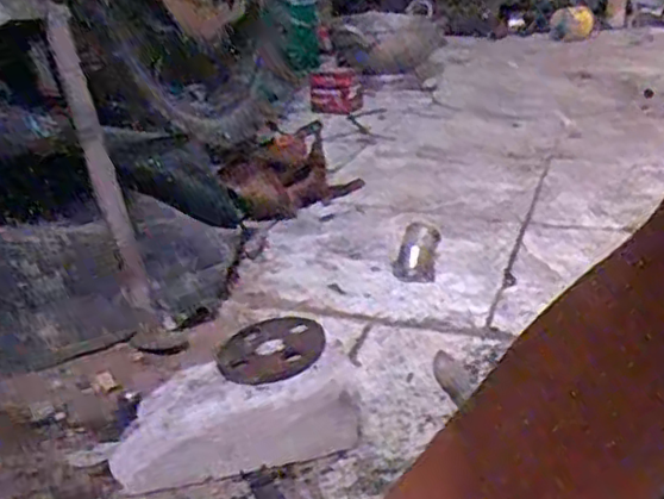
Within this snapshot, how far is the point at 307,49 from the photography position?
4.936 feet

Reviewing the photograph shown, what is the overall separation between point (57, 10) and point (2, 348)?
0.33 metres

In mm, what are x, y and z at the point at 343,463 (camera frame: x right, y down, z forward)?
(8, 150, 555)

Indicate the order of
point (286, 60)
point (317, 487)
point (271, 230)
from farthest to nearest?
point (286, 60) → point (271, 230) → point (317, 487)

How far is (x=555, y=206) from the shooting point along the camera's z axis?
105.2cm

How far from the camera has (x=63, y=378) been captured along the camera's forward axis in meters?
0.64

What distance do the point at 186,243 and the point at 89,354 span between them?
18.7 centimetres

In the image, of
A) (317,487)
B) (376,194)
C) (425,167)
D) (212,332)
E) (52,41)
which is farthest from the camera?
(425,167)

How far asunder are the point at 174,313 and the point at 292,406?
228 mm

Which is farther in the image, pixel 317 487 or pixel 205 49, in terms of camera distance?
pixel 205 49

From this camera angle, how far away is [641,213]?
1052mm

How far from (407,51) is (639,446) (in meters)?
1.75

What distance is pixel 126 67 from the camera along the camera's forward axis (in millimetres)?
1067

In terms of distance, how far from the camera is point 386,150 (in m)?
1.33

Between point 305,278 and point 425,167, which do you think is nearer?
point 305,278

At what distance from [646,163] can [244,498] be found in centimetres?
97.8

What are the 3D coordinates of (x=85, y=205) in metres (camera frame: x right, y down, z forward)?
(-0.254, -0.045, 0.816)

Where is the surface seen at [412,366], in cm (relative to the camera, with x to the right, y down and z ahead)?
(6.9, 10.0, 67.7)

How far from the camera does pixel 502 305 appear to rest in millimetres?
781

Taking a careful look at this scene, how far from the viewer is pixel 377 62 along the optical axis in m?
1.82

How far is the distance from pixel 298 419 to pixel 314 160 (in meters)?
0.64

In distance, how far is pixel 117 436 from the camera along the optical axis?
58.5 cm
